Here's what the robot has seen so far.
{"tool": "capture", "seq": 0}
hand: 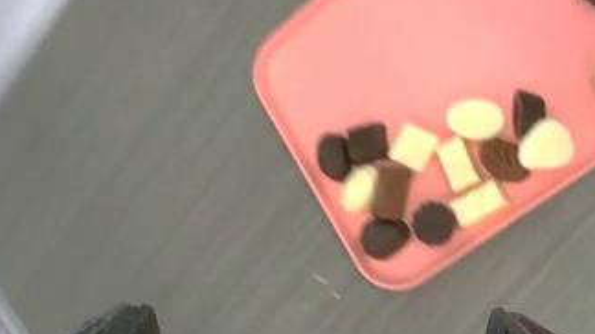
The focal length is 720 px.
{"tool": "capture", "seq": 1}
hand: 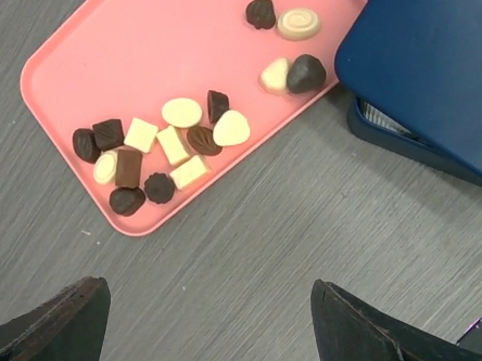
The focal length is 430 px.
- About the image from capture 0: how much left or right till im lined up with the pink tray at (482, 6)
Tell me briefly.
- Maybe 10.5 centimeters right.
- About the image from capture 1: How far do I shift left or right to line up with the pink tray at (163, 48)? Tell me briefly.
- It comes to 4.7 centimeters left.
